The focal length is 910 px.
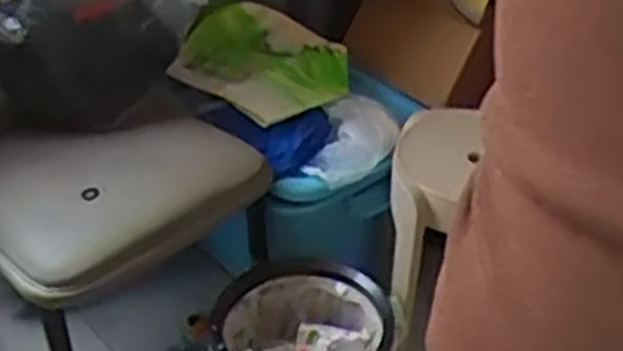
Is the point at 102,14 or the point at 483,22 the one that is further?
the point at 483,22

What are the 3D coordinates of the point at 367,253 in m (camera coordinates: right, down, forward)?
(0.090, 0.124, 1.454)

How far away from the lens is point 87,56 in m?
1.327

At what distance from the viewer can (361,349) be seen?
137.7cm

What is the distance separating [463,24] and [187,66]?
50.1cm

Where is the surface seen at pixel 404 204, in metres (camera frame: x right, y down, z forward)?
(0.143, 0.044, 1.389)

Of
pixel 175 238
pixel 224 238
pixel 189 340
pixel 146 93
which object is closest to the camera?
pixel 175 238

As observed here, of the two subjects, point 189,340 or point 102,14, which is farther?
point 189,340

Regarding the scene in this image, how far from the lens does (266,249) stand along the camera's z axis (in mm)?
1493

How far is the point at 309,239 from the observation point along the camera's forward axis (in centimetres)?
147.4

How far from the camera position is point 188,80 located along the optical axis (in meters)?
1.589

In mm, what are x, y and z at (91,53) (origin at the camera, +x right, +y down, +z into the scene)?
(-322, -178, 1328)

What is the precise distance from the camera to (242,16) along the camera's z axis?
1702mm

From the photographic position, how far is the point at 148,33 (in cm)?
135.9

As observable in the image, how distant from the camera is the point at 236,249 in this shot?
1809 millimetres

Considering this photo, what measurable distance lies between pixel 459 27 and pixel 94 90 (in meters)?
0.664

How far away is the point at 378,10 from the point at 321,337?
2.256 feet

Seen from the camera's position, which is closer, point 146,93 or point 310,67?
point 146,93

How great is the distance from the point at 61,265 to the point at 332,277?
42.9cm

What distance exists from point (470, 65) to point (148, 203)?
648 millimetres

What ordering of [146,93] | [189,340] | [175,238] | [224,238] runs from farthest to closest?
[224,238], [189,340], [146,93], [175,238]

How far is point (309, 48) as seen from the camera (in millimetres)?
1669

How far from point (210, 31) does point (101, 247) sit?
0.576m
